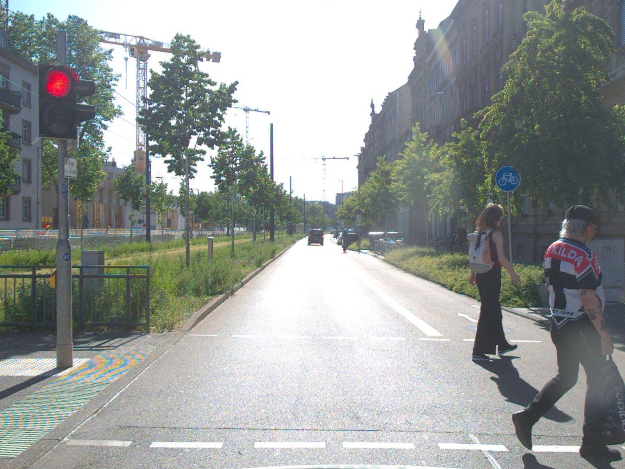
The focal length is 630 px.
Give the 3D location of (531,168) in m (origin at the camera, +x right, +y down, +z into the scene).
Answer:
(5.20, -1.49, 14.88)

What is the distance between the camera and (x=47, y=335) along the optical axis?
9.30 meters

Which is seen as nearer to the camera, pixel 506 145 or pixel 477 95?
pixel 506 145

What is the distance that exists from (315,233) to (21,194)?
106 ft

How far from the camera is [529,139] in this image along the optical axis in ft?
51.6

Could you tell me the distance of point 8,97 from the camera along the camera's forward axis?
50266 mm

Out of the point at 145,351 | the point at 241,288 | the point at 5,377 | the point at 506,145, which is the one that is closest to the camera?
the point at 5,377

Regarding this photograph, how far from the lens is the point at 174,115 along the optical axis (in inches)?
629

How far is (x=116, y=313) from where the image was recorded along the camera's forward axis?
37.7ft

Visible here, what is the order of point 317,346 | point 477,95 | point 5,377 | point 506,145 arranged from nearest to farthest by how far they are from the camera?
point 5,377
point 317,346
point 506,145
point 477,95

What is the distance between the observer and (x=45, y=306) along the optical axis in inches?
393

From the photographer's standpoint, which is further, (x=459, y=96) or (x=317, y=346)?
(x=459, y=96)

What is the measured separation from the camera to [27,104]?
182 feet

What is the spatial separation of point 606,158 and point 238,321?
34.9 ft

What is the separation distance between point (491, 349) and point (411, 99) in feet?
214

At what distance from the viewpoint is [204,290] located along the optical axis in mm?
12874

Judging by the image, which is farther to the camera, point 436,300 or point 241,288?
point 241,288

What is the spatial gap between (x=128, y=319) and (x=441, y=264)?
50.1ft

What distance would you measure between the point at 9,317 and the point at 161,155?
7343 millimetres

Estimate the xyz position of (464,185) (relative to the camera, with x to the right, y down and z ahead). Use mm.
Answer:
(6175, -1895, 25553)

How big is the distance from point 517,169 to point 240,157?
532 inches

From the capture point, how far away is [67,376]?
21.8 ft

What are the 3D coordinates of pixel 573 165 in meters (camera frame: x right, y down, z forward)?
(6.00, -1.52, 14.38)
